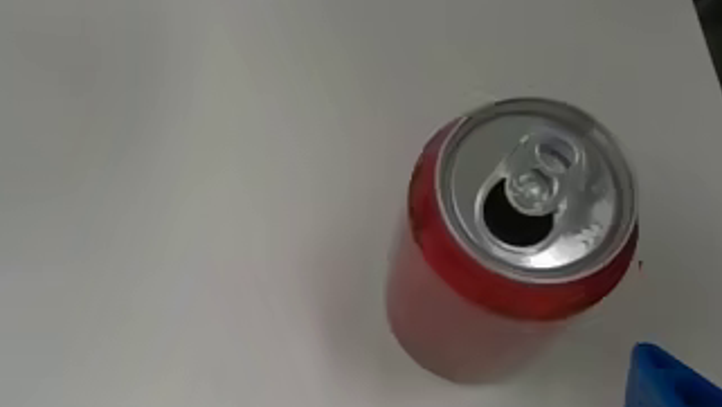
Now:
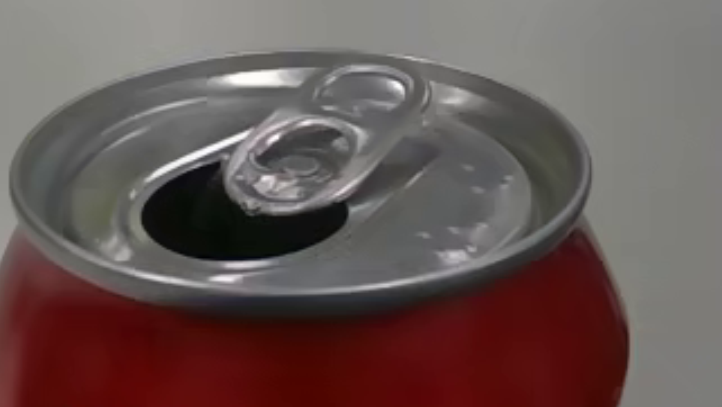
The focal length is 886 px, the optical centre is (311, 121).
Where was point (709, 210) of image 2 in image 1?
out of view
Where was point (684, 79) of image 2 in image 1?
out of view
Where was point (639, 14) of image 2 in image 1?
out of view
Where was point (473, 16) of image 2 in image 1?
out of view
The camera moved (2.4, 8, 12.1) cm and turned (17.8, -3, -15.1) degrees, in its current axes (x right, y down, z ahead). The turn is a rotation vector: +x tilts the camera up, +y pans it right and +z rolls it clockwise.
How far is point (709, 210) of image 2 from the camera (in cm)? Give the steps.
In image 1: out of view, so can't triangulate
Depth: about 28.4 cm
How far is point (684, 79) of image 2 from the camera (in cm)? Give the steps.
In image 1: out of view, so can't triangulate
Depth: about 32.7 cm
